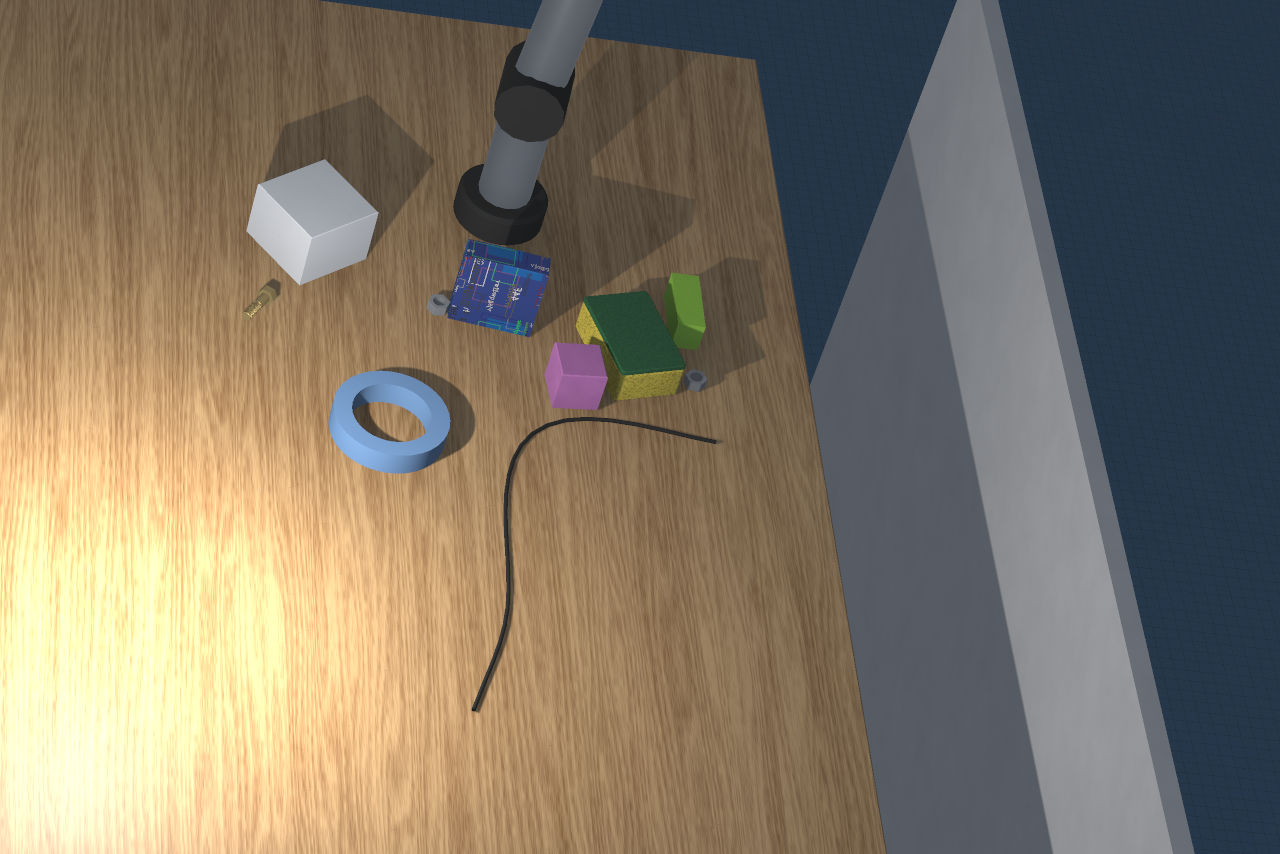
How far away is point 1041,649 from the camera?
4.034m

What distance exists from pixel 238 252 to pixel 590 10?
0.417 meters

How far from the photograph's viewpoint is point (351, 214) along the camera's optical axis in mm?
4115

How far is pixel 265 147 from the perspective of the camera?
425.1cm

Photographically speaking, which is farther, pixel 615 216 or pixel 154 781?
pixel 615 216

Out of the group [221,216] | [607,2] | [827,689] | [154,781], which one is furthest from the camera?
[607,2]

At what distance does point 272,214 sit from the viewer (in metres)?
4.113

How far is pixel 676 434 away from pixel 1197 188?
1.779 meters

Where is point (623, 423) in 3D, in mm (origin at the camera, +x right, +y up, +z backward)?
(-16, 3, -4091)

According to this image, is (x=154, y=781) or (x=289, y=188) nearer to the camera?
(x=154, y=781)

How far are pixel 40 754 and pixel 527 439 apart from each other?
636mm

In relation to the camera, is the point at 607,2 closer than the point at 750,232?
No

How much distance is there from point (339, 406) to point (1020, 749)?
72.3 cm

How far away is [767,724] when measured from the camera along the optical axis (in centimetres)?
386.0

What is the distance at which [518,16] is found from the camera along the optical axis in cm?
560.2

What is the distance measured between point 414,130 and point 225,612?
2.361 feet

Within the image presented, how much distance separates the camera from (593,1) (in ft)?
13.264

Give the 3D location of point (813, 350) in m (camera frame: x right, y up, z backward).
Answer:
(0.214, 0.094, -5.276)

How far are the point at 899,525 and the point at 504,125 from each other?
68.3 cm

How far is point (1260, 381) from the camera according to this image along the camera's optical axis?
17.867 feet

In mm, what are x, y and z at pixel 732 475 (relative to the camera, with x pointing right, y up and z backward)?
(88, -46, -4081)

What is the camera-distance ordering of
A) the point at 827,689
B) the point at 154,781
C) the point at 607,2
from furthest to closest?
the point at 607,2, the point at 827,689, the point at 154,781

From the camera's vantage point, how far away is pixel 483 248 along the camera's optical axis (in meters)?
4.096
